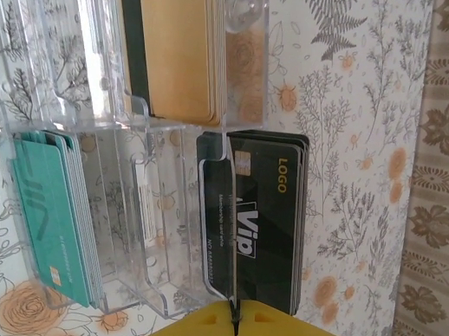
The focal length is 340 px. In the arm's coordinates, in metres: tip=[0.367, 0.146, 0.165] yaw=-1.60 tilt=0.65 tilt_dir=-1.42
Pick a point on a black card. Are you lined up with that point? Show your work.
Black card: at (267, 217)
Spot straight below the gripper: (84, 187)
Offset right in the picture ≈ 0.052 m
Offset up in the picture ≈ 0.002 m
Picture right, in the arm's axes = (cos(yaw), sin(yaw)) = (cos(-1.60), sin(-1.60)) = (-0.029, -1.000)
Picture up, in the arm's axes = (-sin(yaw), cos(yaw)) = (1.000, -0.029)
Move = offset right × picture right + offset up × picture up = 0.052 × (-0.029, -1.000) + 0.002 × (1.000, -0.029) = (0.000, -0.052) m
Goal = tip + move = (0.367, 0.146) + (0.000, -0.052) = (0.367, 0.094) m
Distance to move = √(0.000² + (-0.052)²) = 0.052 m
Lined up (within 0.02 m)? 0.052 ≥ 0.02, so no
